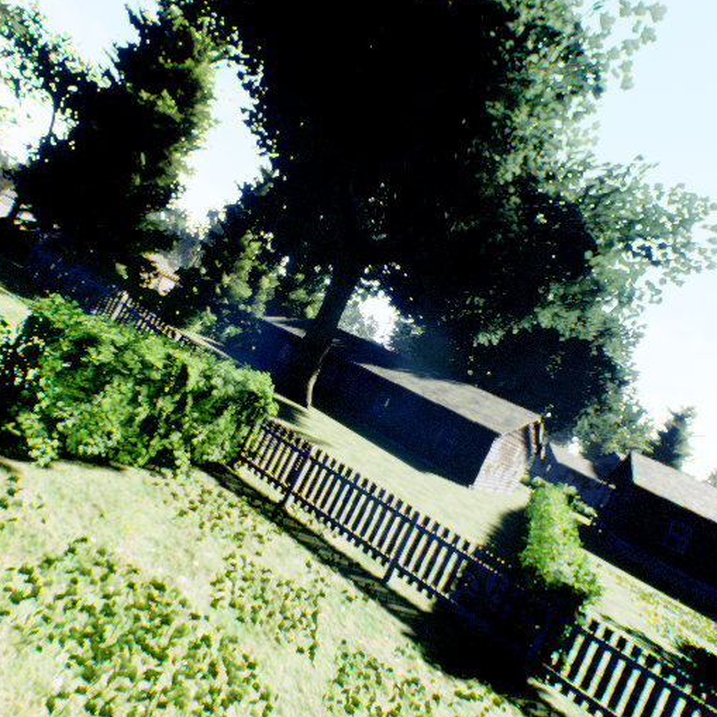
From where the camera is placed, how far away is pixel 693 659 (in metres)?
13.6

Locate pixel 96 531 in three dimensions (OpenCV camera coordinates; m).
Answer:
(-3.23, 2.13, 5.53)

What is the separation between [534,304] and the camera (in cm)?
2400

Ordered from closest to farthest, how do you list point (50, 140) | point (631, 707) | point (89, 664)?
1. point (89, 664)
2. point (631, 707)
3. point (50, 140)

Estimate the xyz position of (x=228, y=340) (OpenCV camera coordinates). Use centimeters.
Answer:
(-1197, -173, 4111)

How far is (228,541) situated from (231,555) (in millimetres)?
448

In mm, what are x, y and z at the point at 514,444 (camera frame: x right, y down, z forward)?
(10151, 5557, 29945)

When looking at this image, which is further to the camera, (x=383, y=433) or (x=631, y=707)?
(x=383, y=433)

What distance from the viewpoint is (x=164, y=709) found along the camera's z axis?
3.77 metres

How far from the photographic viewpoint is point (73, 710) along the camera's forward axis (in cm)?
339

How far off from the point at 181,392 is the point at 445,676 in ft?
19.3

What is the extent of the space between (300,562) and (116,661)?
376cm

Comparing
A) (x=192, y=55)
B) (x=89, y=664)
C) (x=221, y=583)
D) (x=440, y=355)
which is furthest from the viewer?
(x=440, y=355)

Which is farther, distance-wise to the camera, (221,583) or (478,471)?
(478,471)

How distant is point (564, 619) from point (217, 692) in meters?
5.61

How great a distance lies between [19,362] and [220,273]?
34.9 m

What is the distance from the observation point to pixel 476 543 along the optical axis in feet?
47.7

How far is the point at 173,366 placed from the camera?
24.8 feet

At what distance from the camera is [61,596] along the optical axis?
4.27 m

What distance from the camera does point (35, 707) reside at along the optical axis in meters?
3.27

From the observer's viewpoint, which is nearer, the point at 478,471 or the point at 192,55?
the point at 478,471

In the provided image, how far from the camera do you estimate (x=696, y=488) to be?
98.9ft

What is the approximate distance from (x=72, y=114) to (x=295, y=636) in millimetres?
44852
